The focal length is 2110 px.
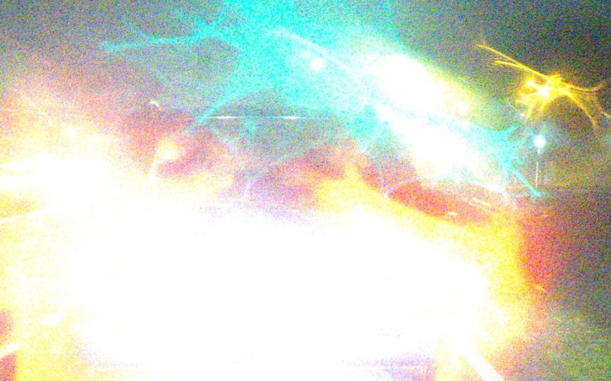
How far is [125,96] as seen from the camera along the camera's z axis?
30.1 feet

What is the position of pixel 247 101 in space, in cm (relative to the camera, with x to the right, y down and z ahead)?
(-25, -39, 912)

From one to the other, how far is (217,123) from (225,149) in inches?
6.1

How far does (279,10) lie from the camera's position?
865cm

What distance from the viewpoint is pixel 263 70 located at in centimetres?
885

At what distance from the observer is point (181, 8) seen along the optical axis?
8.99 meters

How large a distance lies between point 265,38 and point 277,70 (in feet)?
1.34

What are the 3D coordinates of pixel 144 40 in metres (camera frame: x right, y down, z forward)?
(-0.68, -0.63, 8.90)

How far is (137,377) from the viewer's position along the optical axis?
9.02 metres

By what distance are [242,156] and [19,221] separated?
100 cm

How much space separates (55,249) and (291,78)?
1.27 meters

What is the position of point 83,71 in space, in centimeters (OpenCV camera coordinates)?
(-95, -51, 902)

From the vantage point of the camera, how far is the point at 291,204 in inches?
356

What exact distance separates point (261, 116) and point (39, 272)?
1.17m

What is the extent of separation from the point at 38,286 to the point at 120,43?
109 cm

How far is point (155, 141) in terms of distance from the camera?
30.0 feet

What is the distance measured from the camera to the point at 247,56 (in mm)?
8981

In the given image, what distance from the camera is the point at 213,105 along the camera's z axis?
9107mm
